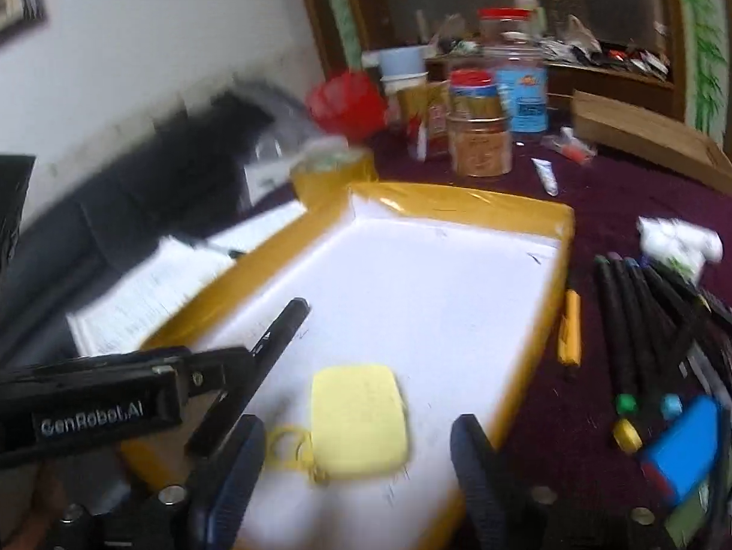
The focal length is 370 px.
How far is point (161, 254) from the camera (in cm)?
41.1
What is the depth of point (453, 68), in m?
0.35
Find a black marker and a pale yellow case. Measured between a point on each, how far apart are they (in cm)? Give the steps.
Black marker: pixel (274, 343), depth ≈ 24.8 cm
Pale yellow case: pixel (358, 428), depth ≈ 17.0 cm
Gap in the image plane ≈ 6.7 cm
Depth gap = 24.8 − 17.0 = 7.8 cm
Distance = √(gap in the image plane² + depth gap²) = √(6.7² + 7.8²) = 10.3 cm
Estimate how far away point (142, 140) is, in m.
1.06
